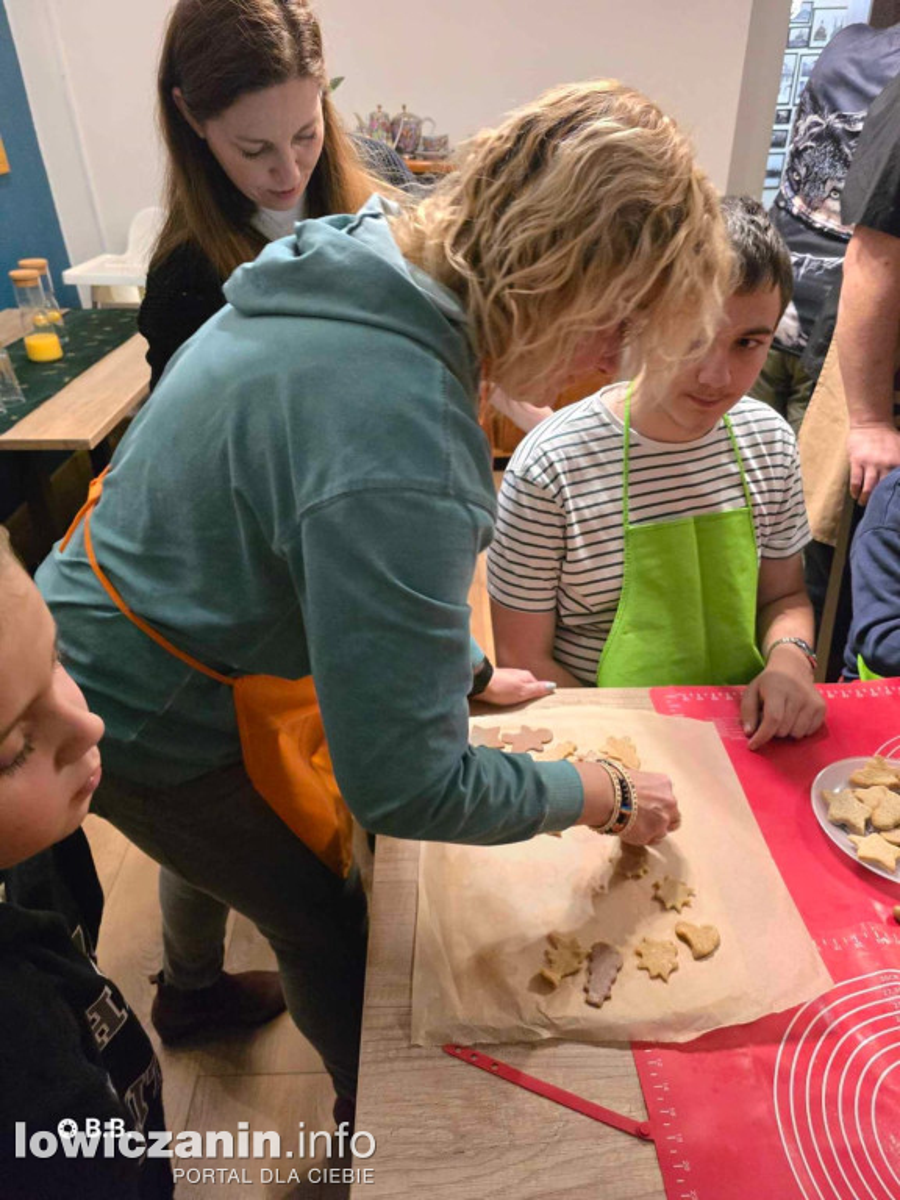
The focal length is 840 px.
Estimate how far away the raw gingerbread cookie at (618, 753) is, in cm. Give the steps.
Edge pixels: (600, 747), (640, 766)
Real span ≈ 5.6 cm
Apparent span = sqrt((640 - 600)^2 + (766 - 747)^2) = 44 px
Distance from the camera = focal length * real span / apparent span = 840 * 5.6 / 44 = 106.9 cm
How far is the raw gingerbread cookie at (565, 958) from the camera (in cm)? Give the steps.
Edge pixels: (567, 935), (553, 990)
Real span ≈ 5.6 cm
Apparent span = sqrt((567 - 553)^2 + (990 - 935)^2) = 57 px
Distance from the camera = focal length * real span / apparent span = 840 * 5.6 / 57 = 82.5 cm
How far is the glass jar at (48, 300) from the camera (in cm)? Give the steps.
Edge pixels: (19, 260), (61, 335)
Real span ≈ 32.1 cm
Apparent span = sqrt((61 - 19)^2 + (335 - 260)^2) = 86 px
Distance from the camera = focal length * real span / apparent span = 840 * 32.1 / 86 = 313.5 cm
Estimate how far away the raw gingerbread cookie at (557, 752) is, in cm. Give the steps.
Edge pixels: (542, 752), (577, 752)
Real span ≈ 4.4 cm
Apparent span = 577 - 542 = 35 px
Distance from the camera = focal length * real span / apparent span = 840 * 4.4 / 35 = 105.6 cm
